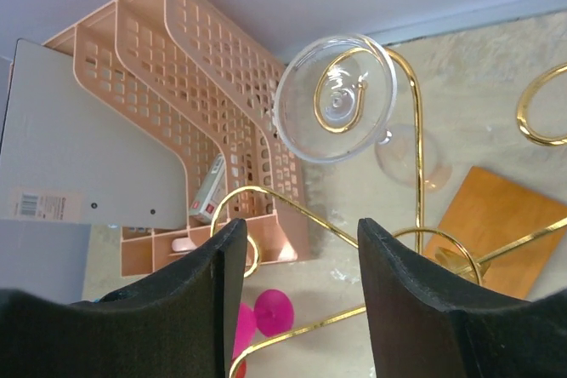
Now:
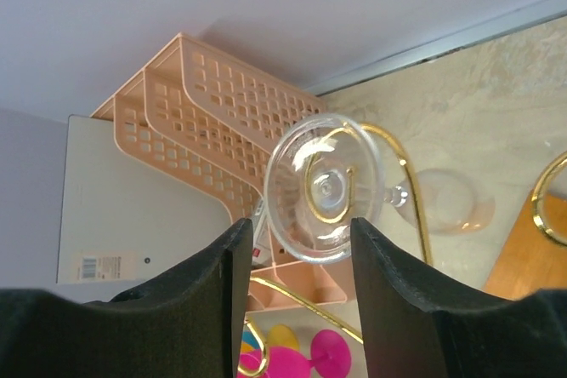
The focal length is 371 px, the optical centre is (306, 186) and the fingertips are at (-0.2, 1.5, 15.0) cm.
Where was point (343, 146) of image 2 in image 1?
[361, 65]
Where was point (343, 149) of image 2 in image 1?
[360, 68]
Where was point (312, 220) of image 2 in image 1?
[314, 131]
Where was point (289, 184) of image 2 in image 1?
[299, 95]
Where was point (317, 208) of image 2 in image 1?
[324, 119]
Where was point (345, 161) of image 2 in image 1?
[360, 78]
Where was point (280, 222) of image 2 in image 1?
[286, 129]
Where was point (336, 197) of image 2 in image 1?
[344, 111]
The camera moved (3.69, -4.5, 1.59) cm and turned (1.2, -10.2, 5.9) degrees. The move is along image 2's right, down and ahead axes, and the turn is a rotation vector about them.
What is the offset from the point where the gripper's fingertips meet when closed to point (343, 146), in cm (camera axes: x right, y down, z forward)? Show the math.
In image 1: (361, 65)
Lens distortion: small
Without the rotation = (361, 65) rotated by (-1.2, 10.2, -5.9) degrees = (417, 60)
Shift in y = 60 - 146 = -86 px
Pixels from centre = 60 - 186 = -126 px
Depth = (focal length * move down - pixels from centre * move ahead) / shift = (371 * (-4.5) - (-126) * 1.59) / (-86) = (-1669.5 - (-200.34)) / (-86) = -1469.16 / (-86) = 17.1 cm
Right of the camera = (x - centre x) * depth / focal length = (343 - 306) * 17.1 / 371 = 1.7 cm
Down from the camera = (y - centre y) * depth / focal length = (146 - 186) * 17.1 / 371 = -1.8 cm
Offset = (right, down, depth) - fingertips = (1.7, -1.8, 17.1) - (-0.2, 1.5, 15.0) = (1.9, -3.3, 2.1) cm
Would the fingertips close on that exact spot? no
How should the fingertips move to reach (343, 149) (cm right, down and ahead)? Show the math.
In image 1: (360, 68)
Lens distortion: small
Without the rotation = (360, 68) rotated by (-1.2, 10.2, -5.9) degrees = (417, 63)
Shift in y = 63 - 149 = -86 px
Pixels from centre = 63 - 186 = -123 px
Depth = (focal length * move down - pixels from centre * move ahead) / shift = (371 * (-4.5) - (-123) * 1.59) / (-86) = (-1669.5 - (-195.57)) / (-86) = -1473.93 / (-86) = 17.1 cm
Right of the camera = (x - centre x) * depth / focal length = (343 - 306) * 17.1 / 371 = 1.7 cm
Down from the camera = (y - centre y) * depth / focal length = (149 - 186) * 17.1 / 371 = -1.7 cm
Offset = (right, down, depth) - fingertips = (1.7, -1.7, 17.1) - (-0.2, 1.5, 15.0) = (1.9, -3.2, 2.1) cm
Would the fingertips close on that exact spot? no
